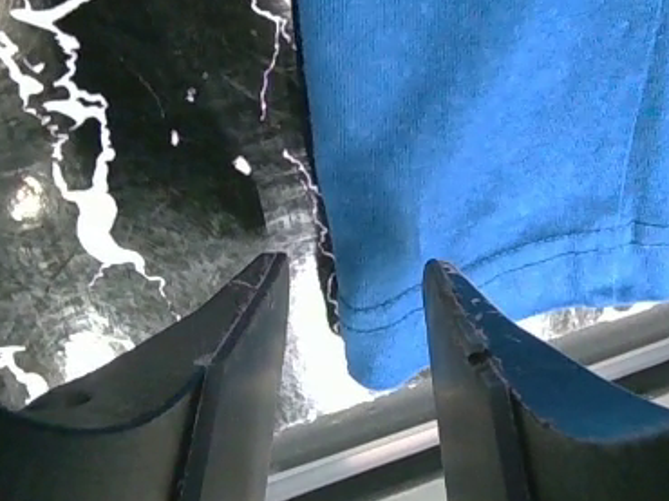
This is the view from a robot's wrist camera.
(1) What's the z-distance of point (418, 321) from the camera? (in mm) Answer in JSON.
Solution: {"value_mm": 168}
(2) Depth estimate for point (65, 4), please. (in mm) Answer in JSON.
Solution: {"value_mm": 117}
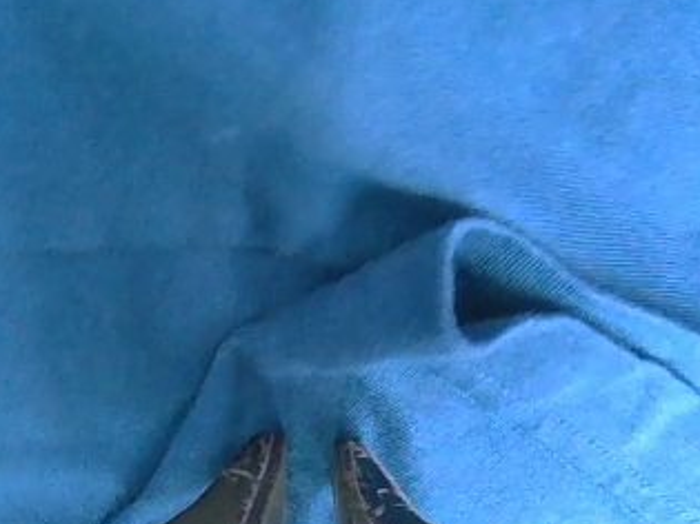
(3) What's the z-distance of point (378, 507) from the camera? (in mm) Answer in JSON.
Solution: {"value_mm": 108}
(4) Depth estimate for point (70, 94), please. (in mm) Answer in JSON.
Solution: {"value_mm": 124}
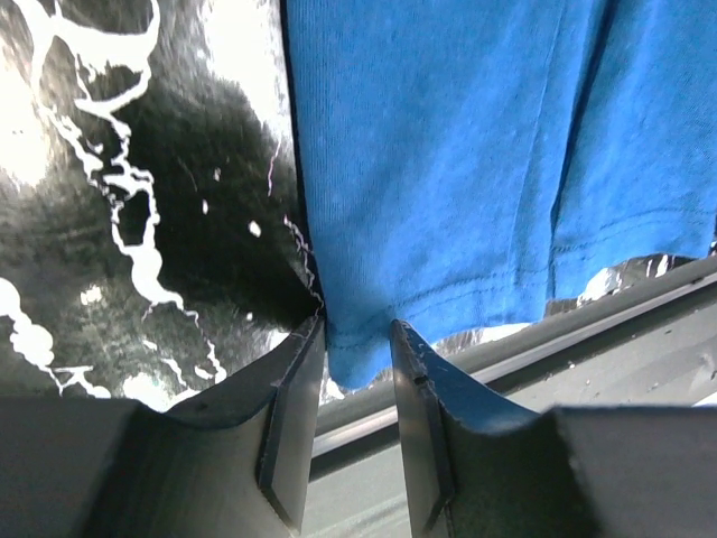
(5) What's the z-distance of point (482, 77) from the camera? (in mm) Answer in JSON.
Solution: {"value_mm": 126}
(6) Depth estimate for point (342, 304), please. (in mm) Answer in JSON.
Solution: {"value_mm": 141}
